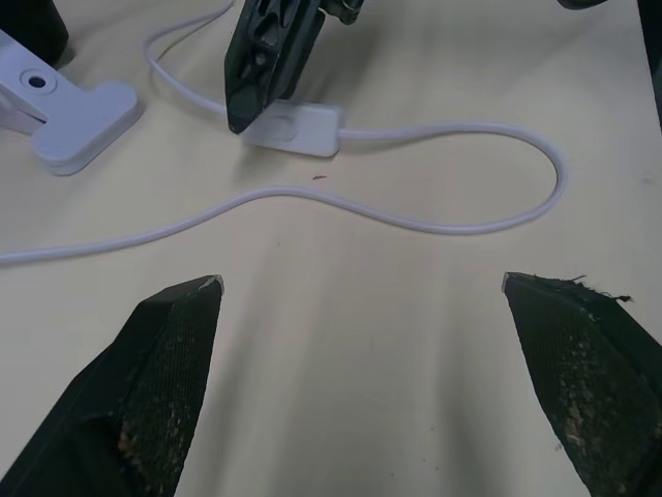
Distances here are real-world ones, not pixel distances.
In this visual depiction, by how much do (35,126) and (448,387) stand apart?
0.277m

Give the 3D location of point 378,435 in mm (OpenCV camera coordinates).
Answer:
(16, 63, 138)

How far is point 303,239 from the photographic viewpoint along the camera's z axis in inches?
7.51

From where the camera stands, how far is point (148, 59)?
0.989 ft

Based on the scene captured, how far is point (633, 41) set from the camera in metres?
0.261

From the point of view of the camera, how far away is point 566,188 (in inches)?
7.67

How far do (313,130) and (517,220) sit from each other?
11.0 cm

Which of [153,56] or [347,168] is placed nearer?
[347,168]

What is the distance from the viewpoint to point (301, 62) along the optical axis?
0.205 m

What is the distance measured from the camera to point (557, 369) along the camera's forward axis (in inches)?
3.17

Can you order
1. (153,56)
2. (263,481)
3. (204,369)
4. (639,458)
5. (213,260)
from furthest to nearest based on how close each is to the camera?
(153,56) → (213,260) → (263,481) → (204,369) → (639,458)

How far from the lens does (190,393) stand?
0.081 metres

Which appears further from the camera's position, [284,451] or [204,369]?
[284,451]

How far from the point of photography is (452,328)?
0.159 meters

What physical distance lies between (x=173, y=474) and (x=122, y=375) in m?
0.023

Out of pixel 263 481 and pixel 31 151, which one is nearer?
pixel 263 481

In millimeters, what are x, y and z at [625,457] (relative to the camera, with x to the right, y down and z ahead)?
(46, 33, 63)

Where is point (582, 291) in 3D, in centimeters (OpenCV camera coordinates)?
(4.9, 0.8, 7.9)

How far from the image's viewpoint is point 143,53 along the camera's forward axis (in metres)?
0.309

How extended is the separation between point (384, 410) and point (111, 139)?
8.73 inches

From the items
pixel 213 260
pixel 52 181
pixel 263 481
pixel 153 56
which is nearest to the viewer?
pixel 263 481

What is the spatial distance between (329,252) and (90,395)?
0.435 ft
